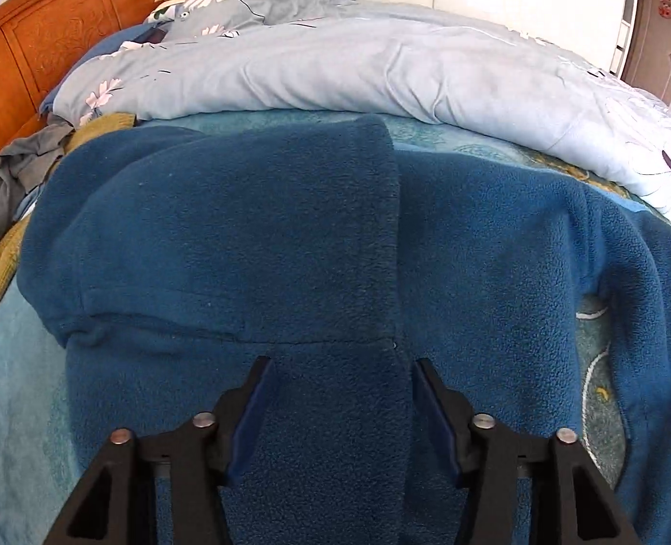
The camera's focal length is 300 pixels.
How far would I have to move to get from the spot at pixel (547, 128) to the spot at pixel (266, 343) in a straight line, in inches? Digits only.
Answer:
11.8
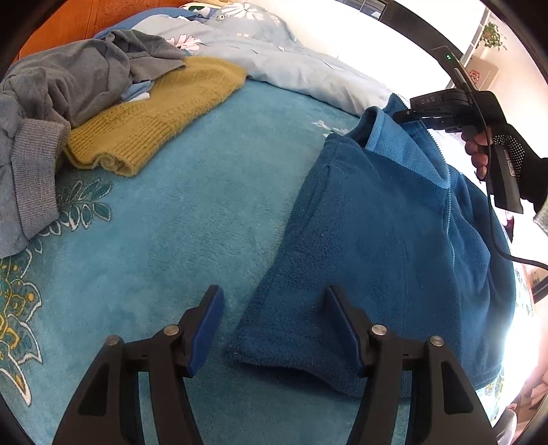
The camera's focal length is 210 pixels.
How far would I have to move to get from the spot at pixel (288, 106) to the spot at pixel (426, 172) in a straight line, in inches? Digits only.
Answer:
10.0
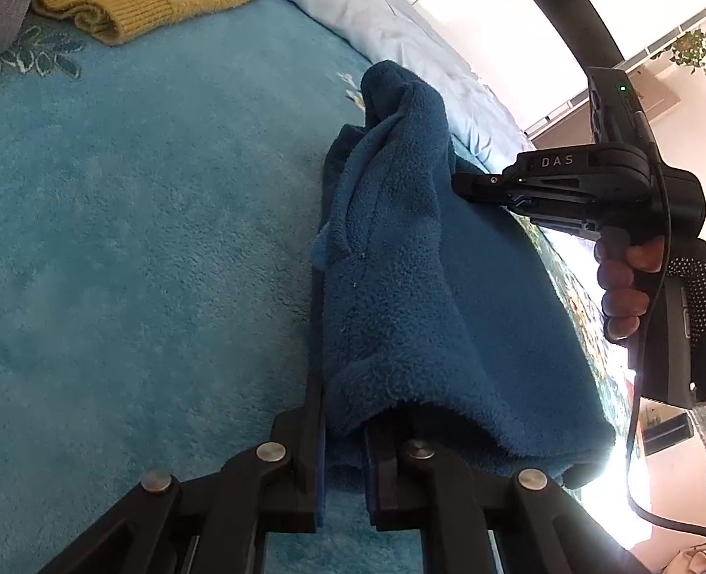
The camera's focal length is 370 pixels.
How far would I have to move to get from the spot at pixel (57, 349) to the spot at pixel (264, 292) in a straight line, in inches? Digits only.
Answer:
3.9
